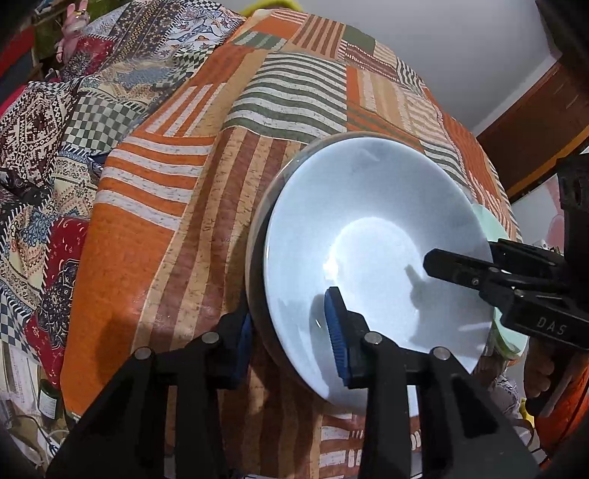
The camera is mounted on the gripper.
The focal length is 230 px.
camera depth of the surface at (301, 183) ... 11 centimetres
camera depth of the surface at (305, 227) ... 12 centimetres
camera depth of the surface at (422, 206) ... 14 centimetres
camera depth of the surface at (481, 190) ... 29 centimetres
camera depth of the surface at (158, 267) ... 12 centimetres
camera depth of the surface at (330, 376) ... 9 centimetres
